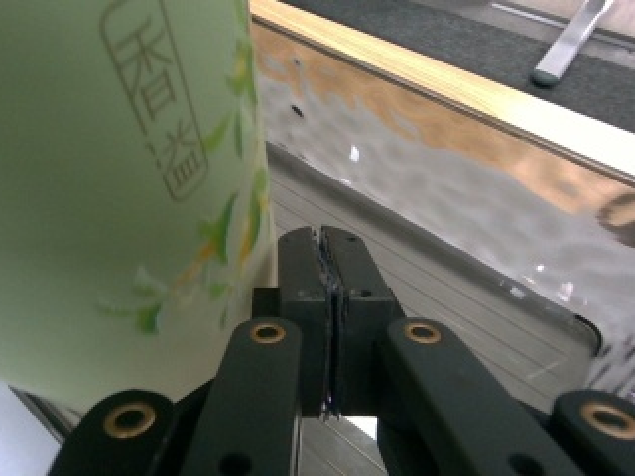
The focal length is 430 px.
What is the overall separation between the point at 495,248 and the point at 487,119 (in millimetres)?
65

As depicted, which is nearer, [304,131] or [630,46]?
[304,131]

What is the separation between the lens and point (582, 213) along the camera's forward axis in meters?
0.156

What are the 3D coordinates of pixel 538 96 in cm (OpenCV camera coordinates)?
(58.4, -37.8, 119.7)

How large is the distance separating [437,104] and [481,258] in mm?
80

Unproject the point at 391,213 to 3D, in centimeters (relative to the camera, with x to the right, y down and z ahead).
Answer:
(3.6, -1.2, 21.7)

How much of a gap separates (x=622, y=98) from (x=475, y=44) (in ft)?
1.325

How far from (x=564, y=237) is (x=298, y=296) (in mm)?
127

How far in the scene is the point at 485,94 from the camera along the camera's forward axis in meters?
0.291

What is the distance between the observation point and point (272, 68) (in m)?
0.195

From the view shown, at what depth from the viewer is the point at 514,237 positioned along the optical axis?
0.596 feet

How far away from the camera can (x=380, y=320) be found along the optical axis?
8.2cm

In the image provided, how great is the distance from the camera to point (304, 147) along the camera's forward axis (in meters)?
0.227

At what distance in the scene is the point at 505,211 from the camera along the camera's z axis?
0.175 meters

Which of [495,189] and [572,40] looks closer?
[495,189]

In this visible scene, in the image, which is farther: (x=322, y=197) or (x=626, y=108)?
(x=626, y=108)

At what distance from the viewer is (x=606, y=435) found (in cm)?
5.6

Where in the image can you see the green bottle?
(38,149)

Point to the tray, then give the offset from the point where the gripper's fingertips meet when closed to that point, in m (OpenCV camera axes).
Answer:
(455, 199), offset (0.058, -0.023, 0.073)
